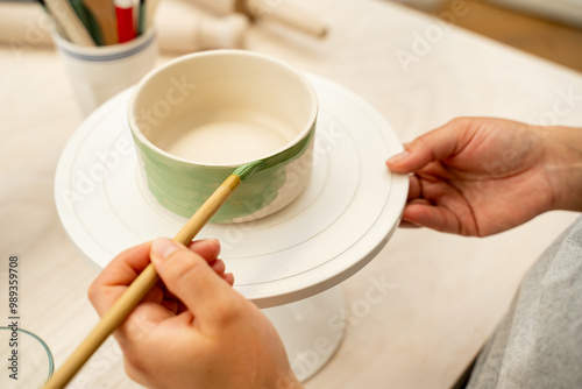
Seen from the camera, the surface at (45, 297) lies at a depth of 626 mm.
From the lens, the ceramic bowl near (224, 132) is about 606 mm away.
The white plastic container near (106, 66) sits 678 mm from the camera.
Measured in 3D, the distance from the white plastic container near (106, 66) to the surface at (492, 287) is 400 mm.
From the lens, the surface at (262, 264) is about 512 mm away.
